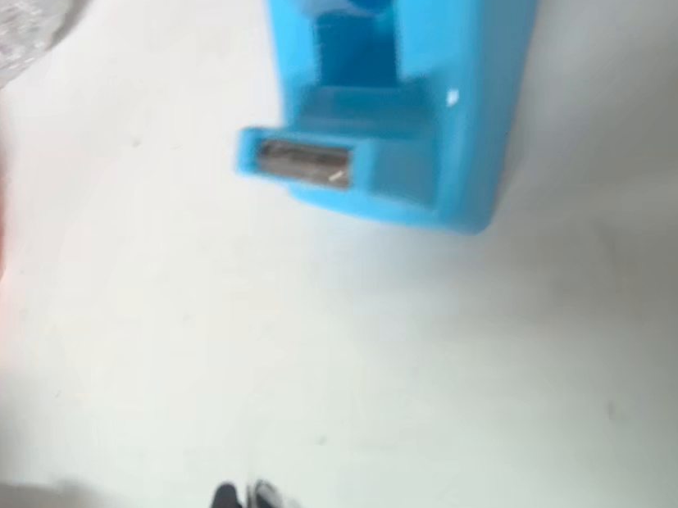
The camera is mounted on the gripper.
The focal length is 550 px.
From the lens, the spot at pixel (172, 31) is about 0.194 m away.
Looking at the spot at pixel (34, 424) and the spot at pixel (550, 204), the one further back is the spot at pixel (34, 424).
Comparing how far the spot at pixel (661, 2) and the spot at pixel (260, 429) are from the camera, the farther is the spot at pixel (260, 429).
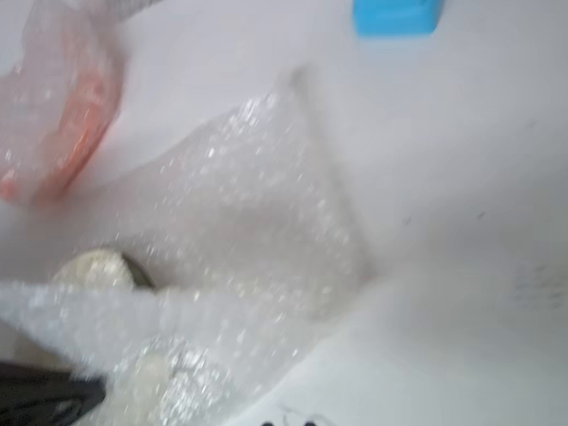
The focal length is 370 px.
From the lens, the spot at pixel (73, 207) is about 0.323 m away.
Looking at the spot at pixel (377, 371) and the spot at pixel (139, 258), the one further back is the spot at pixel (139, 258).
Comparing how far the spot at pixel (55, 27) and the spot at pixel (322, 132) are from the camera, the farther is the spot at pixel (55, 27).
